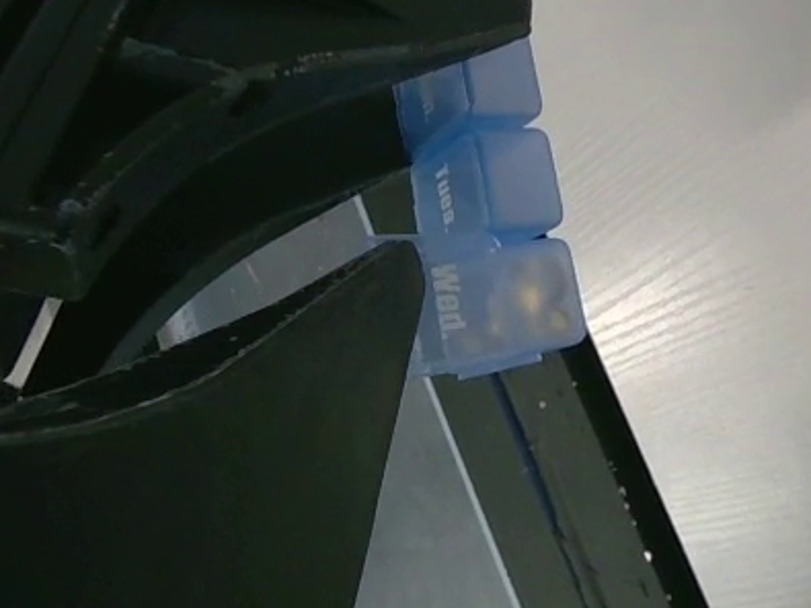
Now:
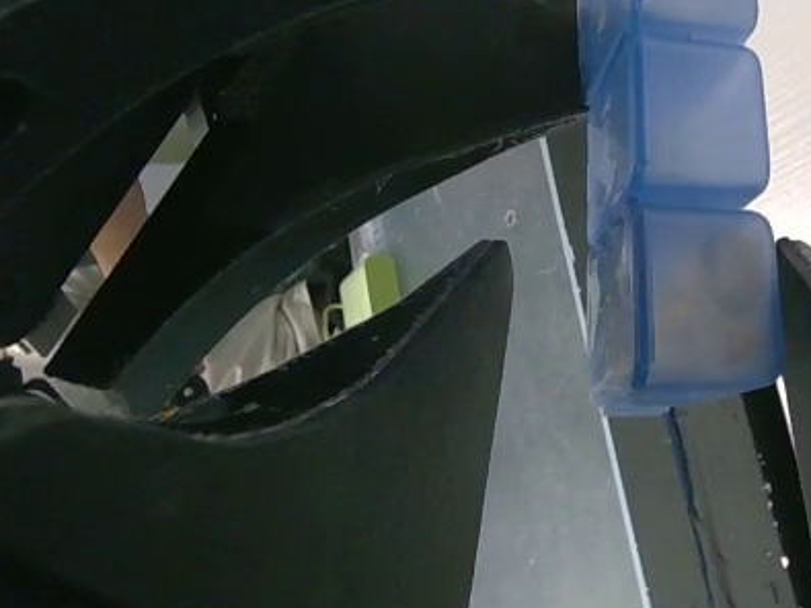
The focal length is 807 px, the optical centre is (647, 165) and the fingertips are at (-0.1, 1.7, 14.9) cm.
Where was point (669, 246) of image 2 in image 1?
[492, 266]
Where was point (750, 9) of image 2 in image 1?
[536, 100]
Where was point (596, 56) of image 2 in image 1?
[421, 129]
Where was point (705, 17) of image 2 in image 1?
[508, 110]
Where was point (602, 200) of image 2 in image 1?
[440, 235]
